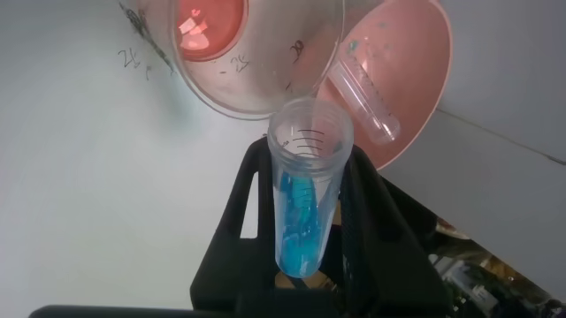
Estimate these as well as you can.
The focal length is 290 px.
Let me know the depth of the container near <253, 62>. 0.235 m
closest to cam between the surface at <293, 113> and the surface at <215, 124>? The surface at <293, 113>
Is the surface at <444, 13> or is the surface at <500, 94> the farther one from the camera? The surface at <500, 94>
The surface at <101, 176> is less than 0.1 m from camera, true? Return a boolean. False
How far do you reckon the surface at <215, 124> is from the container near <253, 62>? 0.061 m
